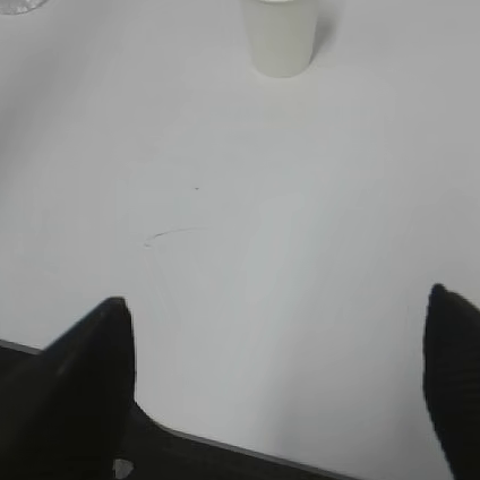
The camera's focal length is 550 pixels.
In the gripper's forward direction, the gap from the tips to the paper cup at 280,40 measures 14.1 in.
